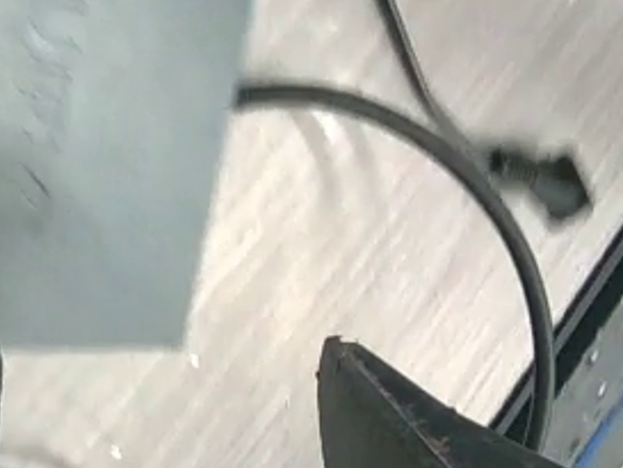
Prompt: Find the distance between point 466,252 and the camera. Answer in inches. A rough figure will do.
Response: 14 in.

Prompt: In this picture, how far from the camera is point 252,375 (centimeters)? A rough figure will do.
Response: 28 cm.

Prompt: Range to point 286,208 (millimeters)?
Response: 272 mm.

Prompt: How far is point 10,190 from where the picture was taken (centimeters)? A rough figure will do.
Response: 17 cm.

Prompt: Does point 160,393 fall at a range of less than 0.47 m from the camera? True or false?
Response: True.

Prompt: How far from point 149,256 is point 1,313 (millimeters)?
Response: 38 mm.

